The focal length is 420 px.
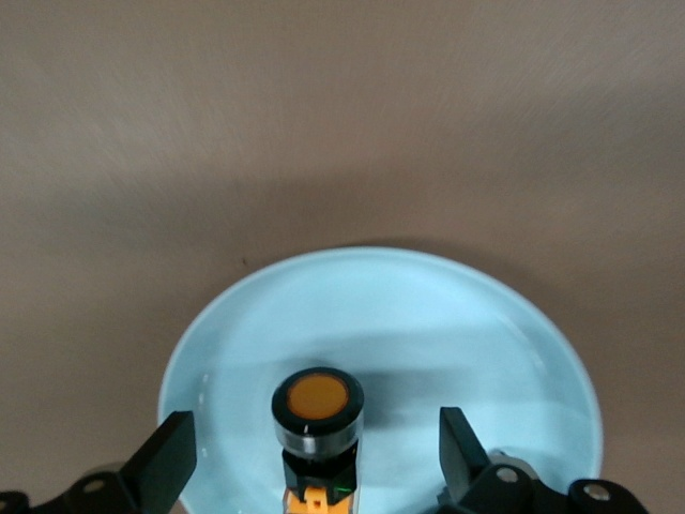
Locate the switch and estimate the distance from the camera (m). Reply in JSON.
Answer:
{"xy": [317, 411], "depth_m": 0.146}

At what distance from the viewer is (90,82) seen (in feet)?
0.560

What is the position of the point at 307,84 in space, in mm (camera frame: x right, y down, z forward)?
(-15, -69, 161)

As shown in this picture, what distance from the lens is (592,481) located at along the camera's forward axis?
9.8 cm

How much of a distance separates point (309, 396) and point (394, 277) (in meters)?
0.057

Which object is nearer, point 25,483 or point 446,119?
point 446,119

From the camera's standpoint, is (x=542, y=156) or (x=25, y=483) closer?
(x=542, y=156)

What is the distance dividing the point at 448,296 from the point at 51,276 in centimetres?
18.6

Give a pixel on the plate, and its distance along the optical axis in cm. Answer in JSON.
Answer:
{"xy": [450, 321], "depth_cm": 17.4}

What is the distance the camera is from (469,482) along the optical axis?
0.113 m

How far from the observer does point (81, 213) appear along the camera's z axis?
0.187 m

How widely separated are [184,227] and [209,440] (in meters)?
0.105

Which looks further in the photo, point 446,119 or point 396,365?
point 396,365

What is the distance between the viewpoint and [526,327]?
166 millimetres

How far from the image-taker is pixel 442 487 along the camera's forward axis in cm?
19.6

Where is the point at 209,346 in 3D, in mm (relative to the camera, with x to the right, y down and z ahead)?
(-62, 38, 187)

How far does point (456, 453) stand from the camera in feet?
0.407

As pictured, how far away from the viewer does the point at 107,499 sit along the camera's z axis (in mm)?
98

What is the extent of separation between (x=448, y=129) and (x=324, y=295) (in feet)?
0.273
